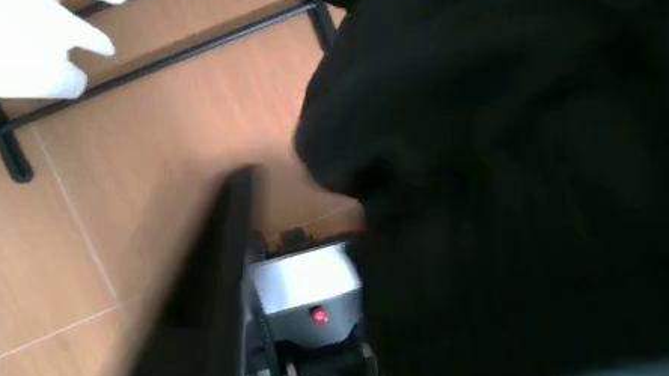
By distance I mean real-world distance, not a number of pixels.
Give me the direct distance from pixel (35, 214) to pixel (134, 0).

52.6 centimetres

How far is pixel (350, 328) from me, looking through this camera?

94.0 centimetres

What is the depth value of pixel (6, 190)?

103.5 centimetres

